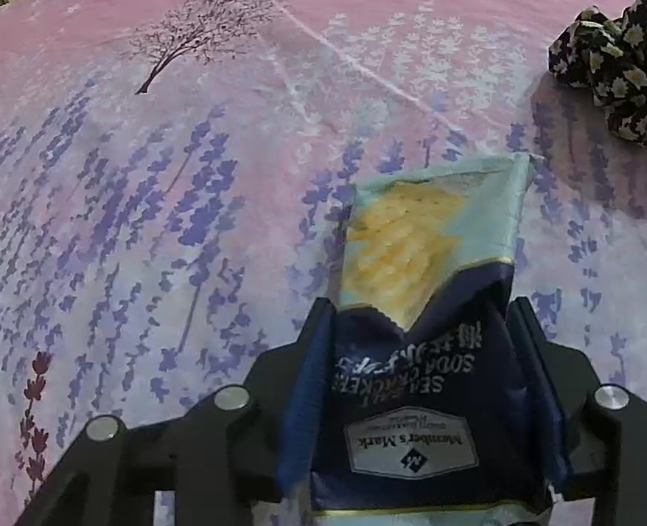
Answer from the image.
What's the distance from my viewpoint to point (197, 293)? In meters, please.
0.148 m

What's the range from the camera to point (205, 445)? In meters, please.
0.071 m

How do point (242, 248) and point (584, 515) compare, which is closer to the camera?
Point (584, 515)

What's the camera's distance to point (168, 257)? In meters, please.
0.158 m

